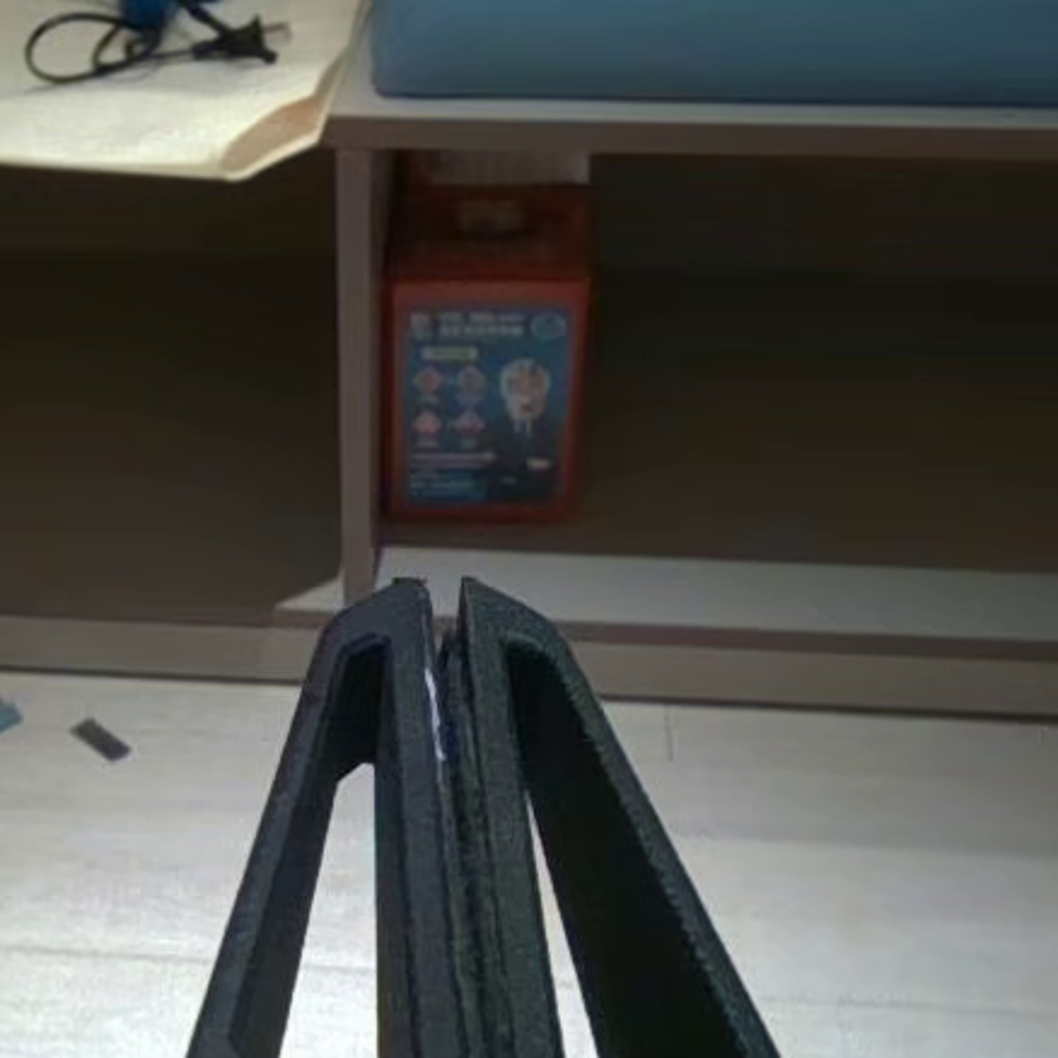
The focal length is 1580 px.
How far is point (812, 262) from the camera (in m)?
1.380
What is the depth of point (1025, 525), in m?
1.130
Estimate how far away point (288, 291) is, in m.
1.376
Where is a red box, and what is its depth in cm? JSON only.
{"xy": [493, 245], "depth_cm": 106.6}
